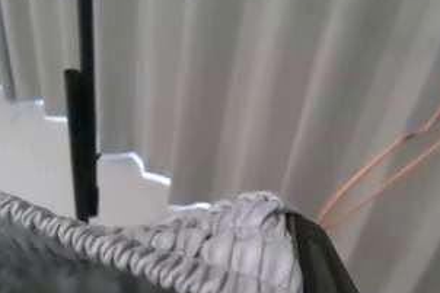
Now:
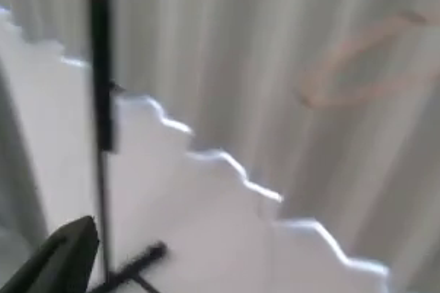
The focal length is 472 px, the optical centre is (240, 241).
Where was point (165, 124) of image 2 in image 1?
[145, 177]
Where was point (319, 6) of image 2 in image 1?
[289, 65]
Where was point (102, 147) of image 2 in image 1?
[86, 213]
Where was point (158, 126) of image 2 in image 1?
[138, 179]
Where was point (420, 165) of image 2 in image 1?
[395, 211]
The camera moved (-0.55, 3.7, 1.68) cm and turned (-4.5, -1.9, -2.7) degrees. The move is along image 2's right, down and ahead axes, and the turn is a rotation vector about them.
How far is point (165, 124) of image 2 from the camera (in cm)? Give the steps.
Same point in image 1: (145, 177)
Lens distortion: small
Without the rotation = (145, 177) rotated by (4.5, 1.9, 2.7) degrees = (164, 135)
Disparity in y = 135 − 124 = 11 px
Pixels from centre = 135 − 241 = -106 px
Depth = (focal length × move down − pixels from centre × move ahead) ÷ disparity = (472 × 3.7 − (-106) × 1.68) ÷ 11 = (1746.4 − (-178.08)) ÷ 11 = 1924.48 ÷ 11 = 175.0 cm
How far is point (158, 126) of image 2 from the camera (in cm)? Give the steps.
Same point in image 1: (138, 179)
Lens distortion: small
Without the rotation = (138, 179) rotated by (4.5, 1.9, 2.7) degrees = (157, 137)
Disparity in y = 137 − 126 = 11 px
Pixels from centre = 137 − 241 = -104 px
Depth = (focal length × move down − pixels from centre × move ahead) ÷ disparity = (472 × 3.7 − (-104) × 1.68) ÷ 11 = (1746.4 − (-174.72)) ÷ 11 = 1921.12 ÷ 11 = 174.6 cm
